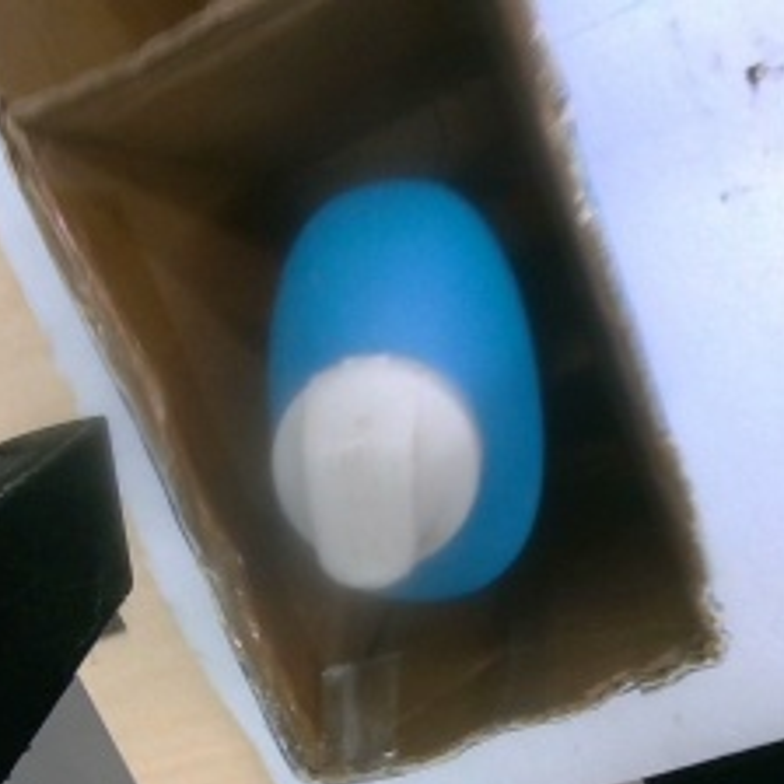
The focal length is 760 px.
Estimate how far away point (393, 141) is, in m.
0.29
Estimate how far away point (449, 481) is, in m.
0.11
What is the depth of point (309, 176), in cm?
29.6
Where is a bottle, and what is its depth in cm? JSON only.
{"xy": [407, 397], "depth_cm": 11.2}
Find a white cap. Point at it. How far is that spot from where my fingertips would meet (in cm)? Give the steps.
Where the fingertips would meet: pixel (485, 471), depth ~ 11.4 cm
White cap: pixel (376, 470), depth ~ 10.9 cm
Ahead = object depth - fingertip depth = 10.9 - 11.4 = -0.5 cm
Right of the fingertips ~ -1.6 cm
Down from the fingertips ~ 0.0 cm
Total distance = sqrt(ahead**2 + right**2 + down**2) = sqrt((-0.5)**2 + (-1.6)**2 + 0.0**2) = 1.7 cm
